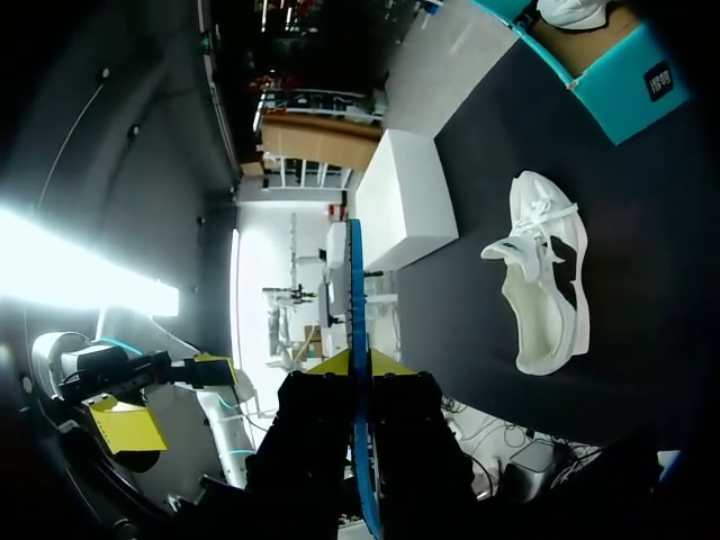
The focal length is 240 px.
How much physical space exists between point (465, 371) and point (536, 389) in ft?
0.695

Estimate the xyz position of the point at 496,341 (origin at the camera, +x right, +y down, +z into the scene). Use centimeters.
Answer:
(26.4, 14.9, 39.6)

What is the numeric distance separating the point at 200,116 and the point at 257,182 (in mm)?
2272

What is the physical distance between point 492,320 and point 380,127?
3428mm

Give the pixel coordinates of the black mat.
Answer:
(642, 213)

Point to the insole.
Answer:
(353, 282)

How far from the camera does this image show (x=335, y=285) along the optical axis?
2.197 metres

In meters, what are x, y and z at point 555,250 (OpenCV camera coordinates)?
(0.243, -0.019, 0.226)

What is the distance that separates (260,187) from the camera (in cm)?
475.7

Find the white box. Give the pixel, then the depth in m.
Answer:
(406, 198), 0.497 m

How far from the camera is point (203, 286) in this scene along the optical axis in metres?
4.070

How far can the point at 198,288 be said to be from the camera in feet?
13.196

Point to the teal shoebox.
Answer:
[613,73]

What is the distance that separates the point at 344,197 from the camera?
198.66 inches

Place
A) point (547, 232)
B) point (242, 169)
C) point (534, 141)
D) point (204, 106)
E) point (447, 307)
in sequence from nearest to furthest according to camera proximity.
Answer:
point (547, 232) → point (534, 141) → point (447, 307) → point (204, 106) → point (242, 169)

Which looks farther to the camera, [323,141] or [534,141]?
[323,141]

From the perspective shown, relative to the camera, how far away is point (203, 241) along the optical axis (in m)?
4.198

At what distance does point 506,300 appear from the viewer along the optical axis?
379 mm

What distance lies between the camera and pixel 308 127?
287.9cm

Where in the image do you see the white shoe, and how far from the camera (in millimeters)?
[546, 282], 211 millimeters

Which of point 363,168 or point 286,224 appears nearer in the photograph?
point 363,168

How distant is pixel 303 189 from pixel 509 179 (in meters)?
5.038
